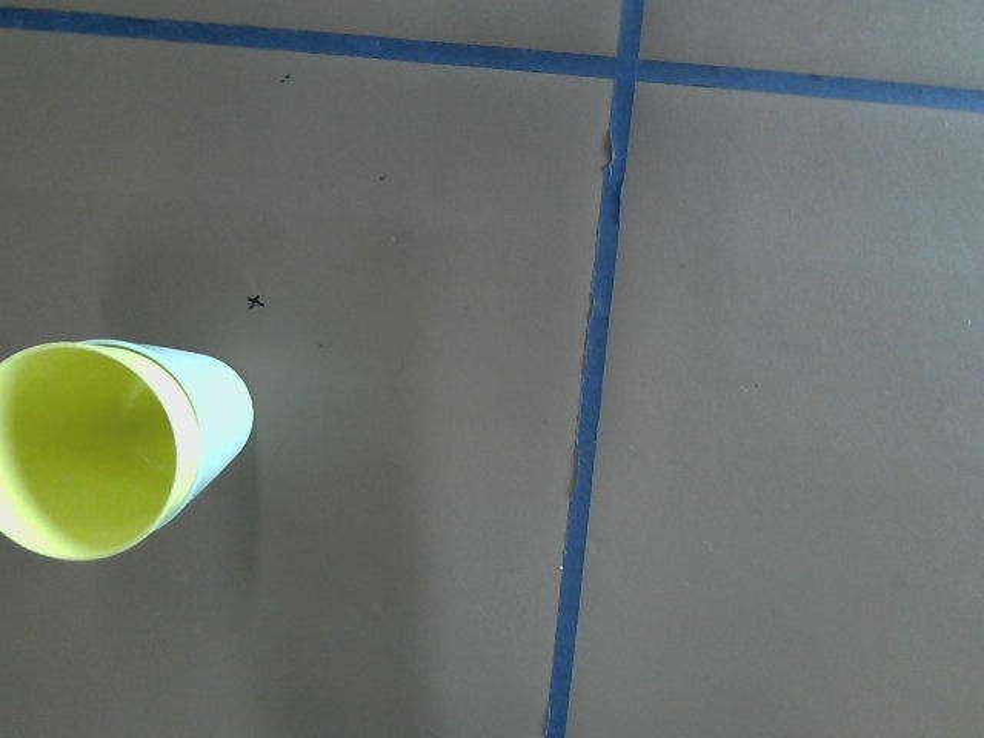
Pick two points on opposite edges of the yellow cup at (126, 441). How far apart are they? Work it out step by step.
Physical size ≈ 7.5 cm
Edge pixels: (126, 343), (126, 549)
Size in the image = 549 - 343 = 206 px
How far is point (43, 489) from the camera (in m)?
0.272
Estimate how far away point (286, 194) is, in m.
0.338
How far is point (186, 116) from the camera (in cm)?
33.6
